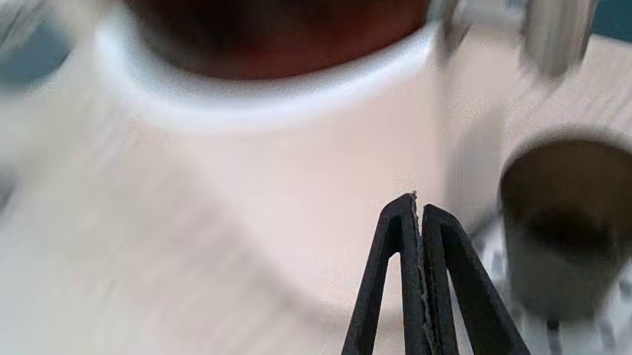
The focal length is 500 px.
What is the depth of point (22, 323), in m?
0.46
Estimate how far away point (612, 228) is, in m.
0.29
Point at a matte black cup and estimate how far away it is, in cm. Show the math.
Pixel: (580, 190)
Opposite edges: (514, 297), (613, 145)
Size in the image = √((613 − 514)² + (297 − 145)²) = 181 px
True size ≈ 10.5 cm
Depth = focal length × true size / size in the image = 500 × 10.5 / 181 = 29.0 cm
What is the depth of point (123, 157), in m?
0.56
